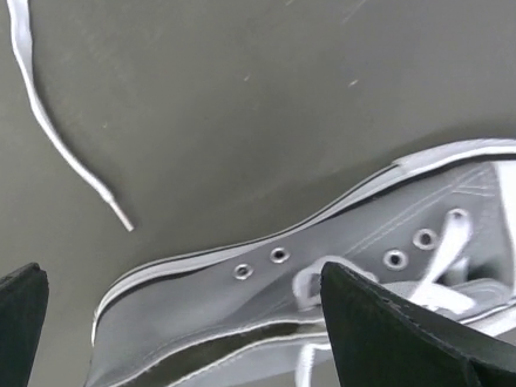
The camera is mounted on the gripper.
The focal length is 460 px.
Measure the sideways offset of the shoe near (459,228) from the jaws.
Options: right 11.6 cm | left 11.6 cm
right 11.6 cm
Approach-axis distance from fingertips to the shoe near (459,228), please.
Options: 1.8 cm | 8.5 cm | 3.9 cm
3.9 cm
